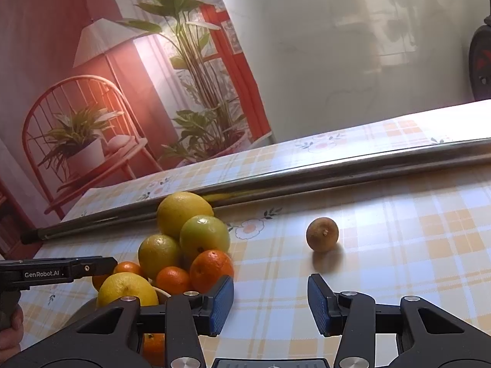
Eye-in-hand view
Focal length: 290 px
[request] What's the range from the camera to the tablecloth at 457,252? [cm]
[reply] 18.6 centimetres.
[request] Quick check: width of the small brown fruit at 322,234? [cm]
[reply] 2.7 centimetres.
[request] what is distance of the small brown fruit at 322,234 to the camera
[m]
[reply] 0.224 metres.
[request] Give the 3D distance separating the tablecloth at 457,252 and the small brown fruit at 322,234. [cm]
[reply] 11.0 centimetres.
